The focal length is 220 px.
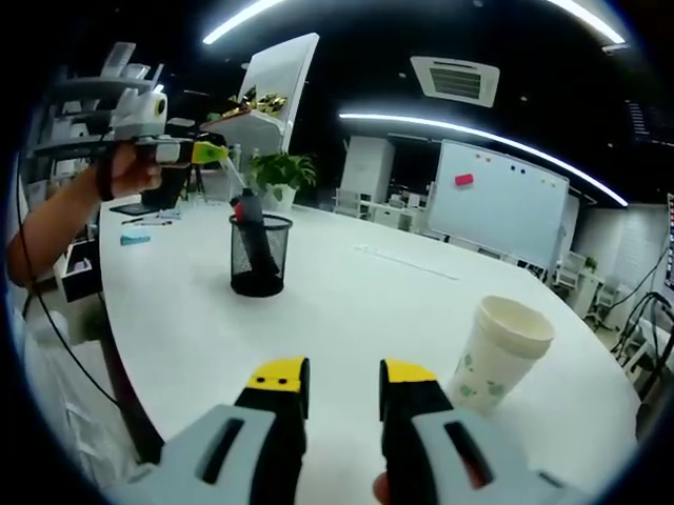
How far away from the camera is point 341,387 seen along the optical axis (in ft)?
0.538

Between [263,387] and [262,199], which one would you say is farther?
[262,199]

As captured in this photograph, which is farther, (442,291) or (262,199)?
(262,199)

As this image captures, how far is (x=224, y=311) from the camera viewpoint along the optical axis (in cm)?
22.6

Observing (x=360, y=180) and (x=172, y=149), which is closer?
(x=172, y=149)

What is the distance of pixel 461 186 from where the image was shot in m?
1.167

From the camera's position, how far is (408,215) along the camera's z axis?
3473 millimetres

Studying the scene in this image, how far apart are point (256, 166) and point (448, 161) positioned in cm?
110.4

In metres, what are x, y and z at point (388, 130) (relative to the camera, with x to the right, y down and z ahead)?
(1.093, -3.207, 5.132)

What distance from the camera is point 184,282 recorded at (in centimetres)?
25.7

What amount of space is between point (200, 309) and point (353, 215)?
3.459 meters

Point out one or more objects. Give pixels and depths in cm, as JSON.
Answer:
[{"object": "table", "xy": [348, 305], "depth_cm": 30.7}, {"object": "cup", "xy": [498, 351], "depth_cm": 11.2}, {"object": "holder", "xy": [258, 256], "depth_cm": 26.1}]

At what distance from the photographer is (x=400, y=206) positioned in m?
5.527

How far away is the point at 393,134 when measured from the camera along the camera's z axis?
5128 mm

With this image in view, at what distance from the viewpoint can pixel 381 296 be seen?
1.168 ft

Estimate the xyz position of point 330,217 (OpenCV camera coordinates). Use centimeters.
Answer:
(-8.3, -18.2, 112.2)

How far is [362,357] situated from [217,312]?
0.562 feet

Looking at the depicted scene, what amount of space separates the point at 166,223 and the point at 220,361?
0.571 metres
